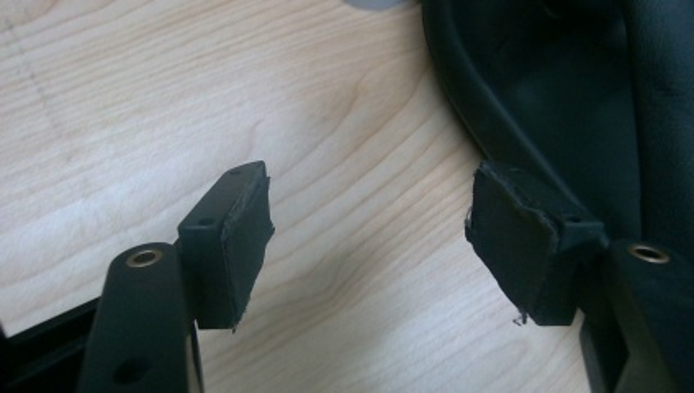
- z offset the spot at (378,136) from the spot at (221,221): 83mm
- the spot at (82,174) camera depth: 137mm
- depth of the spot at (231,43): 163mm
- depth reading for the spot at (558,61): 156mm
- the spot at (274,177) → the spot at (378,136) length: 49mm
